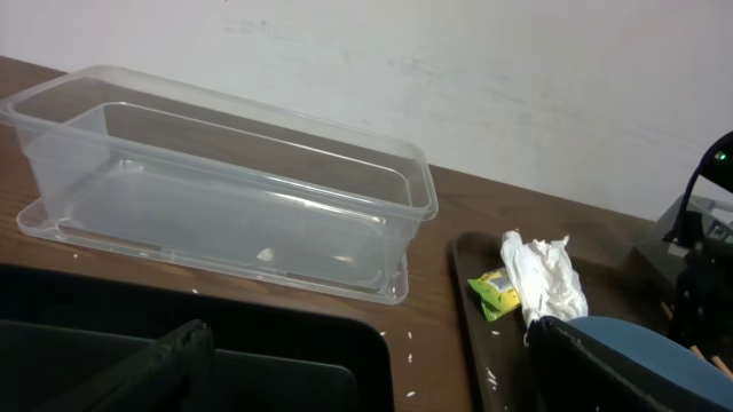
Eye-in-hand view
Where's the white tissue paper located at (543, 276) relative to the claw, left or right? right
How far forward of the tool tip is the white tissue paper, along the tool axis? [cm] 22.3
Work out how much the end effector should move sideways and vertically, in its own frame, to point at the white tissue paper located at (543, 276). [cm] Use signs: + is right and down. 16.9, 14.7
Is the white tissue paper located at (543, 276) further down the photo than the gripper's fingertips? no
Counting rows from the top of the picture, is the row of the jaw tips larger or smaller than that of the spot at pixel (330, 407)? smaller
